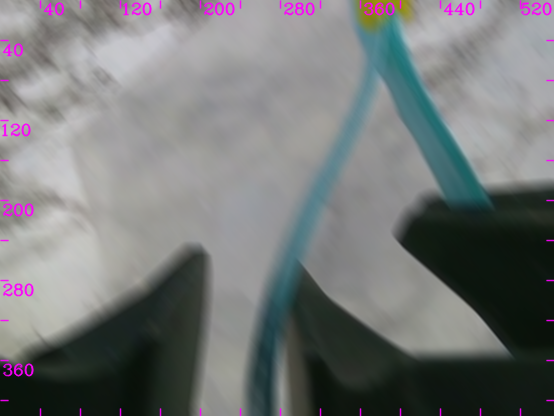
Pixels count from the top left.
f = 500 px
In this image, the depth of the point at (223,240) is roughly 13.8 inches.
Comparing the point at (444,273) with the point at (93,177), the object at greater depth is the point at (93,177).
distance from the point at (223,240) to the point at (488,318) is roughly 9.4 inches
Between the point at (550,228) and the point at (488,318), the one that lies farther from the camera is the point at (488,318).
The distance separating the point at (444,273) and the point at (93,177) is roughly 10.7 inches.
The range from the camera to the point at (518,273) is 4.6 inches.
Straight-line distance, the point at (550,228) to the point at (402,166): 9.8 inches.
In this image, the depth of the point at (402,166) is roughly 13.8 inches.
